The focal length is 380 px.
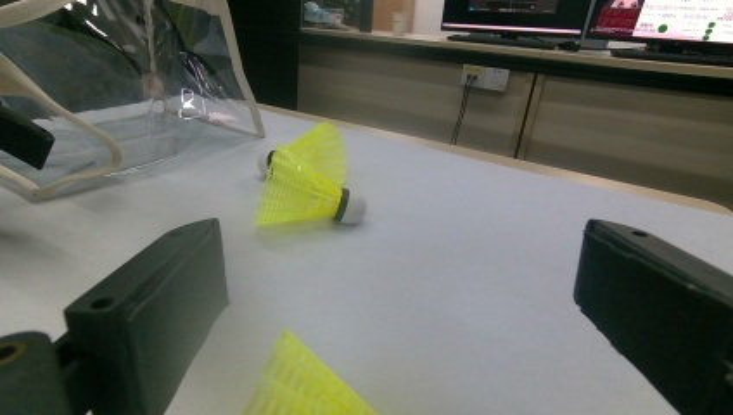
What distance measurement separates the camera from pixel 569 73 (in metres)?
1.323

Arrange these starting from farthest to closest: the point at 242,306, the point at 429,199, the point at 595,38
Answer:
the point at 595,38 → the point at 429,199 → the point at 242,306

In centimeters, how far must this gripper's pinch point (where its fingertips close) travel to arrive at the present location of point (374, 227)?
18.1

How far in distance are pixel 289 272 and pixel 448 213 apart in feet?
0.493

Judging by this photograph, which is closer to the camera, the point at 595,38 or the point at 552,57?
the point at 552,57

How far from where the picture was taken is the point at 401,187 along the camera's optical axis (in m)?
0.365

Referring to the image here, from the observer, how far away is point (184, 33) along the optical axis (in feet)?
1.196

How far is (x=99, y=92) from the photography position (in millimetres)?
301

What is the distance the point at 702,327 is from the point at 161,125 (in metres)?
0.414

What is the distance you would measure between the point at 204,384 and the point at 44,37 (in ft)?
0.863

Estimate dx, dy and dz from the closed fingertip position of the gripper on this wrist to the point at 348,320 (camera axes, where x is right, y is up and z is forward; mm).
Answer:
(-18, -53, 90)

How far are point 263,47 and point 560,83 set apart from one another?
1118mm

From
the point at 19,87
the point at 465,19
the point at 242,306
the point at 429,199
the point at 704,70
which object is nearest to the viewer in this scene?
the point at 242,306

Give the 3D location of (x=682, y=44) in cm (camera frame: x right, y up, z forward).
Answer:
(117.5, 60.8, 138.2)

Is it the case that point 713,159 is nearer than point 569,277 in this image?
No

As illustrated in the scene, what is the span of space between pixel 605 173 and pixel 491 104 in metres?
0.500

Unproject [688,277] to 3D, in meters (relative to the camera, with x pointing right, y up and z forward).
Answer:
(0.057, -0.012, 0.066)

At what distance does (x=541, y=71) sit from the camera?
1351 millimetres

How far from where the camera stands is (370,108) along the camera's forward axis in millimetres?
1719

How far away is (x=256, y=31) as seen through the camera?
4.560 ft

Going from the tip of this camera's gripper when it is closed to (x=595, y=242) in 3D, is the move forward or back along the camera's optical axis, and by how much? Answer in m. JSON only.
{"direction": "back", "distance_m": 0.027}

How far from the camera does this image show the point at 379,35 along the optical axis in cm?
153.8

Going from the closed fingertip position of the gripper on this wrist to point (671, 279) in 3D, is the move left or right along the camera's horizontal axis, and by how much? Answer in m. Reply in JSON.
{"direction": "right", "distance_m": 0.047}

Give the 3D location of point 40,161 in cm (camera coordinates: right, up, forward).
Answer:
(-20.2, 2.9, 23.2)

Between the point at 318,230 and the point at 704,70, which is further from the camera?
the point at 704,70

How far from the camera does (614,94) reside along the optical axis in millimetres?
1299

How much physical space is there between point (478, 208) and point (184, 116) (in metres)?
0.312
